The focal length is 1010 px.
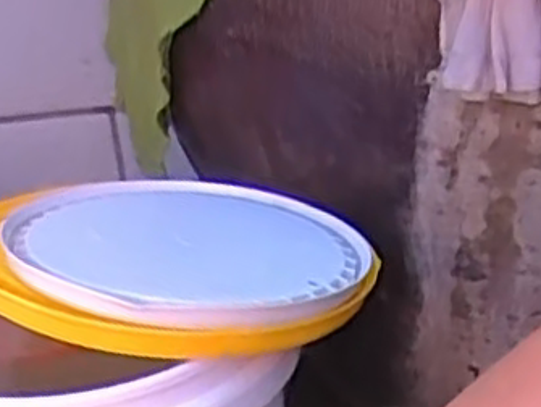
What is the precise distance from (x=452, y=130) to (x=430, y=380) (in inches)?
12.71

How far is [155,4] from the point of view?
2.677 ft

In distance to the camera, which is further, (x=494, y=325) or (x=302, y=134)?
(x=494, y=325)

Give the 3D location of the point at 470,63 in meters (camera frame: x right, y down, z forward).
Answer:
(0.137, -0.095, 0.710)

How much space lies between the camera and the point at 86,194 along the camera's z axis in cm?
79.4

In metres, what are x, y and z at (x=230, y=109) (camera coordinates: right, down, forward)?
(-0.034, -0.077, 0.840)

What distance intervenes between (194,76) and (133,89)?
8.0cm

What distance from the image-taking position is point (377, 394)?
1.042 meters

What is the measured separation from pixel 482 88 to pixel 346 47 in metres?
0.102

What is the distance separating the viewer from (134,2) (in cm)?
87.0

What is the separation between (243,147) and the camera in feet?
2.822

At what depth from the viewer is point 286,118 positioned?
0.813 metres

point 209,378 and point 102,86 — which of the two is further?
point 102,86

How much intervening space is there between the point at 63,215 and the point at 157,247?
0.090 meters

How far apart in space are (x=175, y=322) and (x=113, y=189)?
22.8 centimetres

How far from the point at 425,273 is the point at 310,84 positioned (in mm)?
208

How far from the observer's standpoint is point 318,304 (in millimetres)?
644

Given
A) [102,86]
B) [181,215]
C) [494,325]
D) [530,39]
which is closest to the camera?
[530,39]

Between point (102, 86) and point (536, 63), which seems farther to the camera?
point (102, 86)

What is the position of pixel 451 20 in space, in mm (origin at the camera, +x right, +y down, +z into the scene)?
(125, -126, 719)

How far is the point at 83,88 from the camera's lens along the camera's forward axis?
1405 millimetres

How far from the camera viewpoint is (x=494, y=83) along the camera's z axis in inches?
28.34

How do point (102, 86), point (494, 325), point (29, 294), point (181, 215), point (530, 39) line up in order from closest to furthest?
point (29, 294)
point (530, 39)
point (181, 215)
point (494, 325)
point (102, 86)
